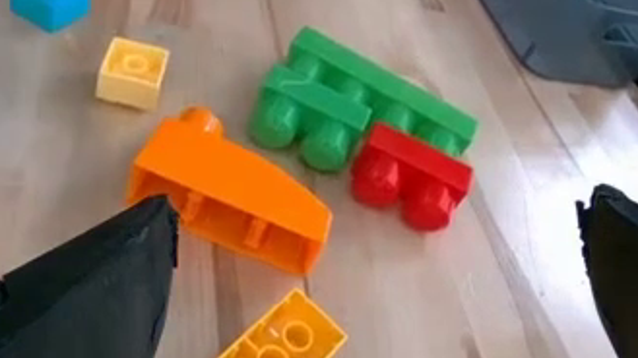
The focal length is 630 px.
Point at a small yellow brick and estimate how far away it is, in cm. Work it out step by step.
Location: (134, 60)
Endpoints: (102, 66), (162, 81)
Span in the image = √((162 − 102)² + (81 − 66)²) = 62 px
Actual span ≈ 3.3 cm
Depth = focal length × actual span ÷ span in the image = 630 × 3.3 ÷ 62 = 33.5 cm
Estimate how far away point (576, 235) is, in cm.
40.3
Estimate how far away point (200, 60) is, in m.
0.397
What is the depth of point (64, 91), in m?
0.341
